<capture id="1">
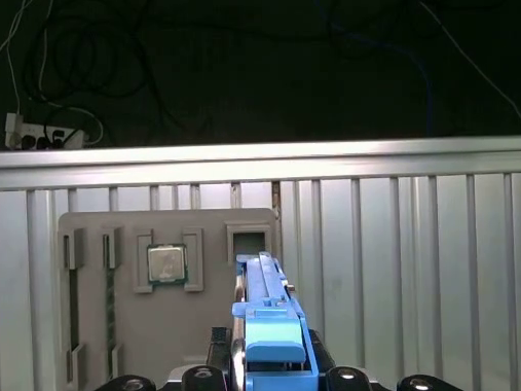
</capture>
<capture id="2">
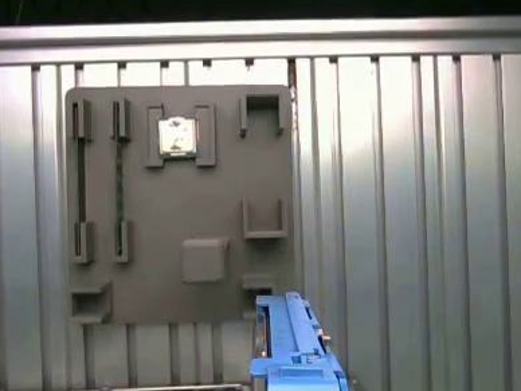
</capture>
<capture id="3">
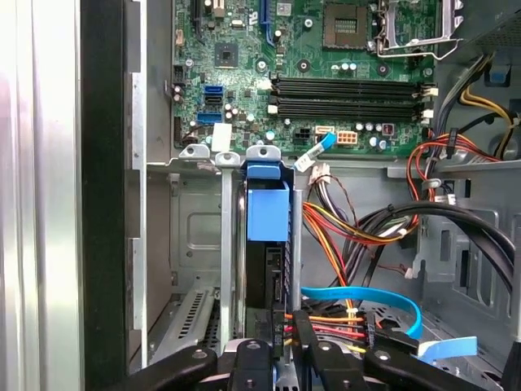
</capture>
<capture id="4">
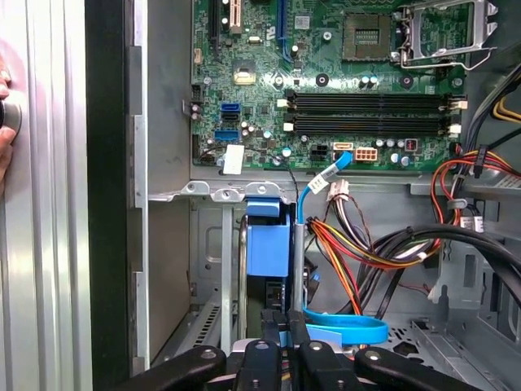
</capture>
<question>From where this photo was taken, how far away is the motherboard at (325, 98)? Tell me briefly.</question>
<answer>11.3 in.</answer>
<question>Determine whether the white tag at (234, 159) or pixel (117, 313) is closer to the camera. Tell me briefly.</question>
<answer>Pixel (117, 313), it seems.</answer>
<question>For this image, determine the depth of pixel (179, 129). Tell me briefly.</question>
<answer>Pixel (179, 129) sits about 10.8 in away.</answer>
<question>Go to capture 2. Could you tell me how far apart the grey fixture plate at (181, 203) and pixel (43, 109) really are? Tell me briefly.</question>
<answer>About 6.1 in, straight-line.</answer>
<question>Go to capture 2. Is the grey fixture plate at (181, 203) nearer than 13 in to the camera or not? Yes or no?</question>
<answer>no</answer>
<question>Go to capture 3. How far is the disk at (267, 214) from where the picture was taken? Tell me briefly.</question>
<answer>Looks like 6.4 in.</answer>
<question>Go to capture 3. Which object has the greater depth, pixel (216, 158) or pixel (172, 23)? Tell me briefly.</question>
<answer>pixel (172, 23)</answer>
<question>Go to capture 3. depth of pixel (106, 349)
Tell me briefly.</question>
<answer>Pixel (106, 349) sits about 5.8 in away.</answer>
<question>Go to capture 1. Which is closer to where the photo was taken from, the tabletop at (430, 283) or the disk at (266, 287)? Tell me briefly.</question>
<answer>The disk is closest.</answer>
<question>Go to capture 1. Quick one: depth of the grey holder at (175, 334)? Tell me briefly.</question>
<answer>The depth is 15.5 in.</answer>
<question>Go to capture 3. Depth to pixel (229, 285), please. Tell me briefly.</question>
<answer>The camera is 6.6 in from pixel (229, 285).</answer>
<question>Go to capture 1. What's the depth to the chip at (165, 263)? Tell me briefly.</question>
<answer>It's 14.8 in away.</answer>
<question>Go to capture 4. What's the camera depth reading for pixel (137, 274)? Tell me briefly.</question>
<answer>I'd estimate 6.3 in.</answer>
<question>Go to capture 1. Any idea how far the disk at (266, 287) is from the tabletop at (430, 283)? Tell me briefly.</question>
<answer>Straight line: 11.8 in.</answer>
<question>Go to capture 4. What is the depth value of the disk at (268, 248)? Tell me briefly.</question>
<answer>6.5 in or so.</answer>
